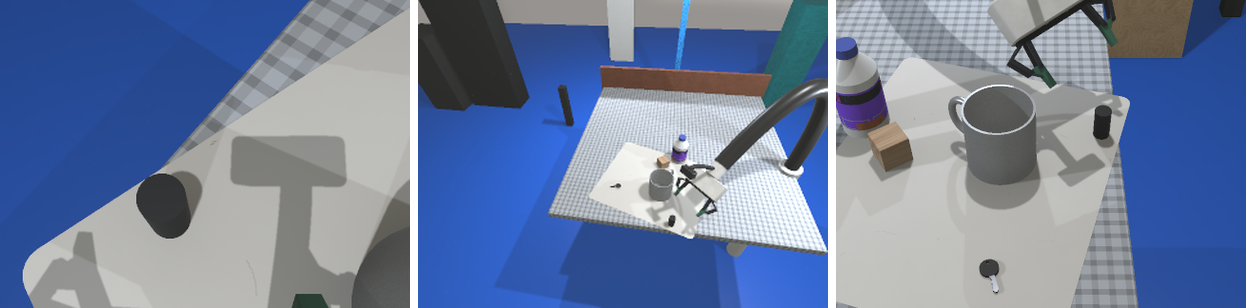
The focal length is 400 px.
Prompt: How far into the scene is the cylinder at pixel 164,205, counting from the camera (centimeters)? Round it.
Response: It's roughly 18 centimeters from the lens.

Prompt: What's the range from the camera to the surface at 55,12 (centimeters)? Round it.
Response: Close to 126 centimeters.

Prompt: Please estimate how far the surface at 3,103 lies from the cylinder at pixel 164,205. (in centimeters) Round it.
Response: approx 115 centimeters

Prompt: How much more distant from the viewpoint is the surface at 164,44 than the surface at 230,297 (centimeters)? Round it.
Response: The gap is 101 centimeters.

